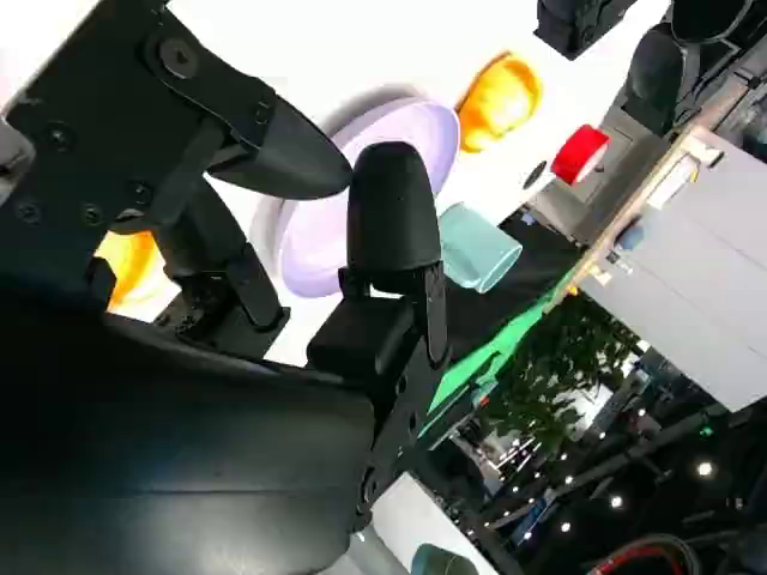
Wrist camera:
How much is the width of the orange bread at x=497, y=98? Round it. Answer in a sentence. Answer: The true width of the orange bread at x=497, y=98 is 8cm.
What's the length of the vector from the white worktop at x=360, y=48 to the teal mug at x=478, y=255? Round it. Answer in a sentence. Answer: The distance from the white worktop at x=360, y=48 to the teal mug at x=478, y=255 is 33cm.
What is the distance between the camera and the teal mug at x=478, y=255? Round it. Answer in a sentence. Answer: From where the picture was taken, the teal mug at x=478, y=255 is about 56cm away.
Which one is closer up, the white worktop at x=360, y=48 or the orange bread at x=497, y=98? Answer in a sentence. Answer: Of the white worktop at x=360, y=48 and the orange bread at x=497, y=98, the one in front from the camera's view is the white worktop.
